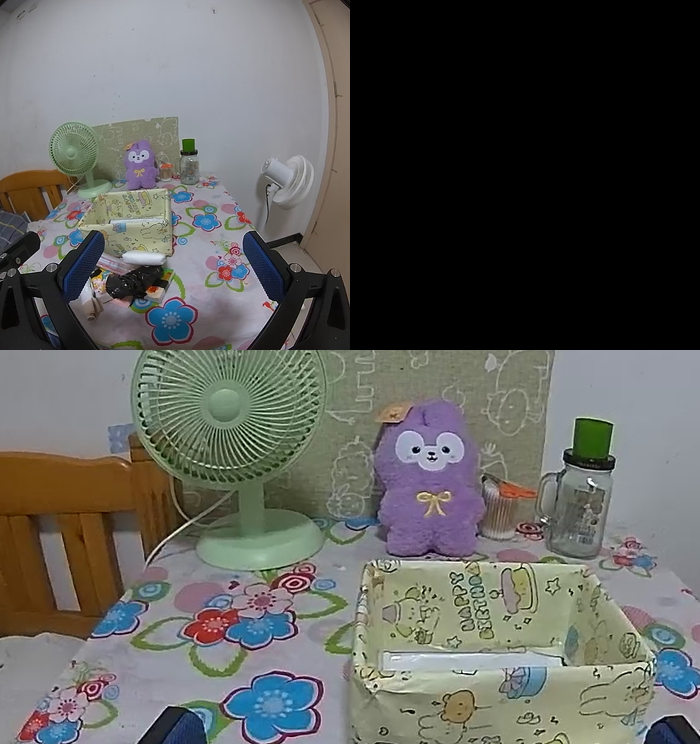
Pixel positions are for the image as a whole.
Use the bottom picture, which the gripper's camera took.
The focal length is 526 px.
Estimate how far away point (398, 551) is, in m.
0.68
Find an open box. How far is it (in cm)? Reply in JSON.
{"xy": [503, 691], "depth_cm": 30.5}
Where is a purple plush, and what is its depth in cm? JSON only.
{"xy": [428, 491], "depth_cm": 66.8}
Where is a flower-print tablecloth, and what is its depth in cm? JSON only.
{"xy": [264, 708], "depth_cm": 40.2}
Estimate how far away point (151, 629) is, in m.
0.49
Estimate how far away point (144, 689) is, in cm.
40.2
